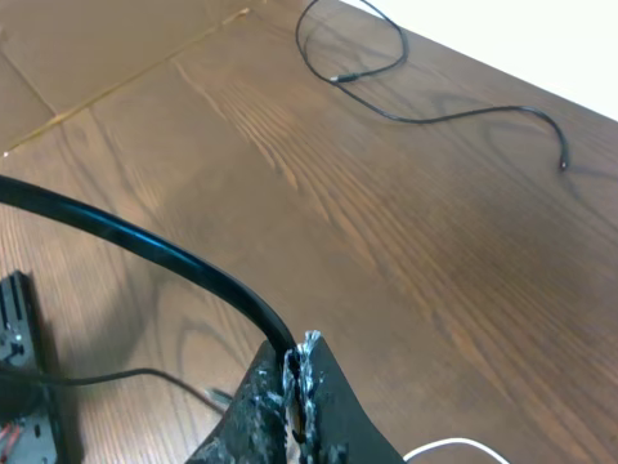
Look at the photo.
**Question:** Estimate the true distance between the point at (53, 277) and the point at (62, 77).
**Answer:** The direct distance between the point at (53, 277) and the point at (62, 77) works out to 42.9 centimeters.

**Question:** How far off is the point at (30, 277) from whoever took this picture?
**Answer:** The depth of the point at (30, 277) is 58.6 centimeters.

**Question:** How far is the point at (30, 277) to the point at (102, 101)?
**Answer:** Between the point at (30, 277) and the point at (102, 101), the distance is 41.1 centimeters.

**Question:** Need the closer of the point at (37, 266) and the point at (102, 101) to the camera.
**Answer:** Looking at the point at (37, 266) and the point at (102, 101), what sits nearer the lens is the point at (37, 266).

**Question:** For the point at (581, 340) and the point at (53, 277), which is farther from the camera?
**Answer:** Comparing the point at (53, 277) and the point at (581, 340), the more distant object is the point at (53, 277).

